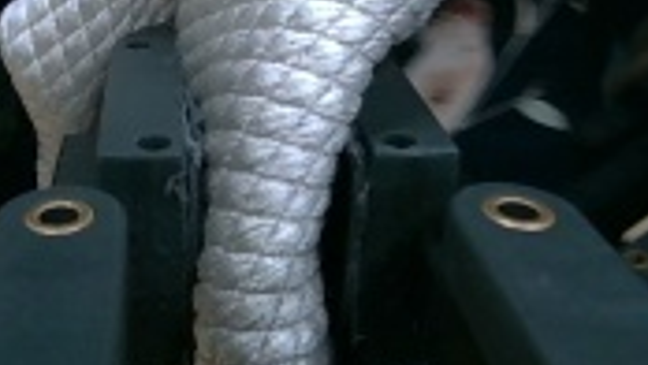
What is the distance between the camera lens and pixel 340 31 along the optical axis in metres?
0.087

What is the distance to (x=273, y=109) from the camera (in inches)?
3.37

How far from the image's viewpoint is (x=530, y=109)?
0.158 meters

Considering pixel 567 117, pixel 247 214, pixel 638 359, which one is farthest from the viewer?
pixel 567 117

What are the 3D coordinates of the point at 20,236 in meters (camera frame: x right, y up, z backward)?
(-0.026, -0.005, -0.068)

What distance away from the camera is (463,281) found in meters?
0.076

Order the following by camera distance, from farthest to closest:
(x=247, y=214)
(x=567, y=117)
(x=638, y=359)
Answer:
(x=567, y=117)
(x=247, y=214)
(x=638, y=359)

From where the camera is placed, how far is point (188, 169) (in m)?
0.083

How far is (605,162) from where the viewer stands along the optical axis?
0.184 metres

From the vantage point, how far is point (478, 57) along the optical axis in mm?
144

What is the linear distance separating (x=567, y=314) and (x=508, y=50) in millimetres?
87

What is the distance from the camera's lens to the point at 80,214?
72 mm

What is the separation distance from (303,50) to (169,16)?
2.5 cm

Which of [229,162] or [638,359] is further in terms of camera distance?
[229,162]

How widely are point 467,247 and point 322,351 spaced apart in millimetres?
22

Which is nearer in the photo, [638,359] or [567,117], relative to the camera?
[638,359]

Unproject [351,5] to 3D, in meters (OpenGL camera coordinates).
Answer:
(0.003, 0.019, -0.087)

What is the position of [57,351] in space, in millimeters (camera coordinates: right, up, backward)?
(-19, -12, -57)

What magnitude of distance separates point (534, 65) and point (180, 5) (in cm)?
7.8

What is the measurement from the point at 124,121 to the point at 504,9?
80 millimetres

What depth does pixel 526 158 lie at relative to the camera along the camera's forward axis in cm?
16.3
